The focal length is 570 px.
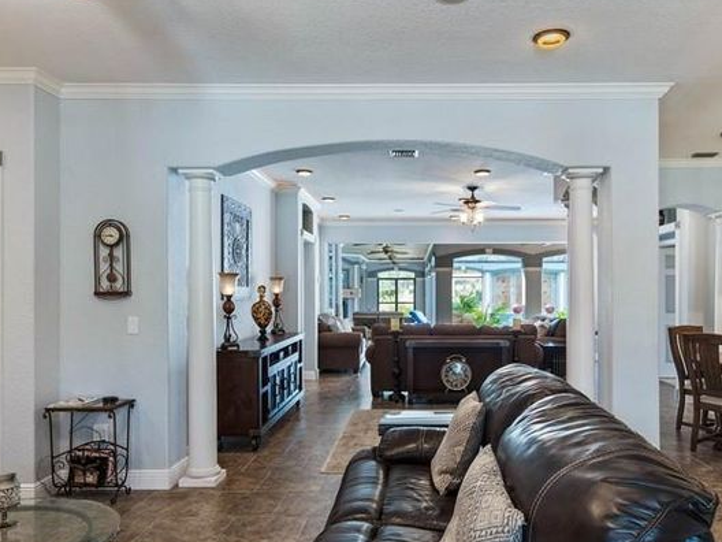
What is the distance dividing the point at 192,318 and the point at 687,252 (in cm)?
673

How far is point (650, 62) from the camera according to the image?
11.2 ft

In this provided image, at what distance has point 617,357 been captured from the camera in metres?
3.66

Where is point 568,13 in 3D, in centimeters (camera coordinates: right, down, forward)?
(106, -130, 288)

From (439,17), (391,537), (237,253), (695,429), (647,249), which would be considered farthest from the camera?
(237,253)

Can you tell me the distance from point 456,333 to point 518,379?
167 inches

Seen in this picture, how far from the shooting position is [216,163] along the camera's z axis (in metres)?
4.13

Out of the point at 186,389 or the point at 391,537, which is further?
the point at 186,389

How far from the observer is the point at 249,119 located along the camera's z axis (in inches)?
162

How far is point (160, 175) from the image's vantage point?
4.14 m

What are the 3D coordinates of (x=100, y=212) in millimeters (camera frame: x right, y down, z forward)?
(-1765, -385, 4168)

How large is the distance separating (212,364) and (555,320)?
5.99 meters

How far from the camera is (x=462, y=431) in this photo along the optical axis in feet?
8.22

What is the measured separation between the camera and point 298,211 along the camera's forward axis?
320 inches

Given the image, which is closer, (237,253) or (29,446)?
(29,446)

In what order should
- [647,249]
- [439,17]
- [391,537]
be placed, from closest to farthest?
[391,537] < [439,17] < [647,249]

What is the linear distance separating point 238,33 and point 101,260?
1.86 metres

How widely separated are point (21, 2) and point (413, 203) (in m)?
6.66

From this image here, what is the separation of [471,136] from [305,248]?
5422mm

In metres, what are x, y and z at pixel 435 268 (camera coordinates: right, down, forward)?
(2.14, -0.03, 15.85)

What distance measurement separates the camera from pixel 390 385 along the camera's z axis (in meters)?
7.02

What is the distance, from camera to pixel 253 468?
177 inches
